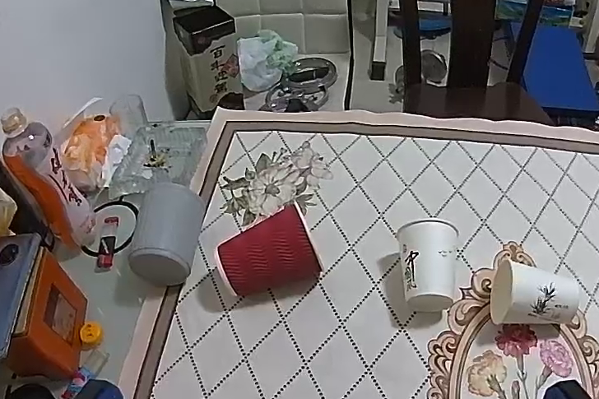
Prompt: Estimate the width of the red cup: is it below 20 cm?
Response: yes

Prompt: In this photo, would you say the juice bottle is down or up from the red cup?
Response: up

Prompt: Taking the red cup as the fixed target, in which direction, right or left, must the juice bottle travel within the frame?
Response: right

